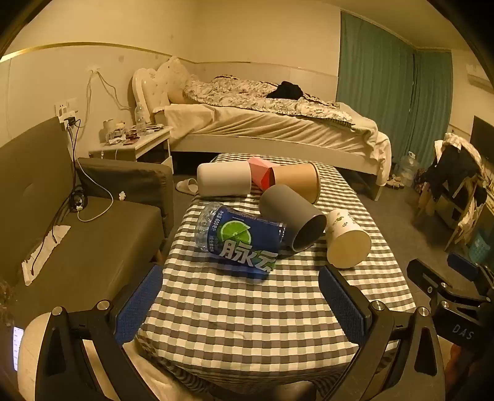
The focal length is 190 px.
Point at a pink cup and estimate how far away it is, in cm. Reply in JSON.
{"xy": [261, 172], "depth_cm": 39.2}
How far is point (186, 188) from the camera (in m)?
1.337
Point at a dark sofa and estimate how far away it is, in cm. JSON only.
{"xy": [77, 241], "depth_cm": 49.2}
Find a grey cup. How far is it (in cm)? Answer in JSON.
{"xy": [292, 217], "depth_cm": 25.6}
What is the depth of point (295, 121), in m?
1.185
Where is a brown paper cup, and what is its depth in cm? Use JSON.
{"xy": [298, 182], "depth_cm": 33.5}
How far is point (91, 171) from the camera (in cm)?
66.8
